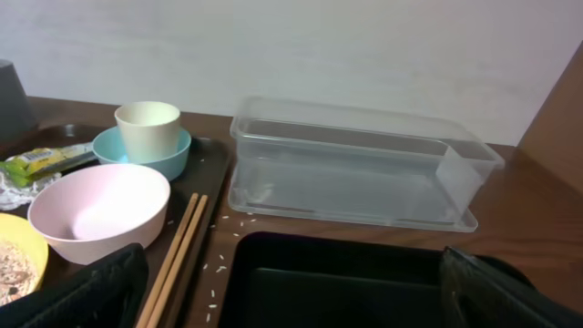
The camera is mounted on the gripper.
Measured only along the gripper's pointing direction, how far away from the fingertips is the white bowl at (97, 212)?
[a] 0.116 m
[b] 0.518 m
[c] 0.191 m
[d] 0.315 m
[c]
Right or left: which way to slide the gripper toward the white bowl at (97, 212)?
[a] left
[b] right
[a]
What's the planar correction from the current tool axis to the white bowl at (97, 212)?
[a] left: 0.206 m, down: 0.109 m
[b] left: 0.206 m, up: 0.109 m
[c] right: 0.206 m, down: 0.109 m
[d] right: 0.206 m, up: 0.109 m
[a]
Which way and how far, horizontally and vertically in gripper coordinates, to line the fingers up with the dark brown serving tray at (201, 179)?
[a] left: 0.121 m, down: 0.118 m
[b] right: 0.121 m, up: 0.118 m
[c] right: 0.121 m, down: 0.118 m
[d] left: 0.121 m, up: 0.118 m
[a]
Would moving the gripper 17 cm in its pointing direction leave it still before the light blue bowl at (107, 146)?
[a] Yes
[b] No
[a]
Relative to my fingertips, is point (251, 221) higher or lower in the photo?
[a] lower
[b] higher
[b]
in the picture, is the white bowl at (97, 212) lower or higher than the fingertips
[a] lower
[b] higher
[b]
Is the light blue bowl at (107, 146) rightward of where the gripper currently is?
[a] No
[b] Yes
[a]
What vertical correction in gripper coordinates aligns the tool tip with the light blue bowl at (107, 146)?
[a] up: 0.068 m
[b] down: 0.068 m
[b]
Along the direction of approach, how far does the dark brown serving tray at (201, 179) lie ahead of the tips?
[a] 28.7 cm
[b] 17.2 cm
[a]
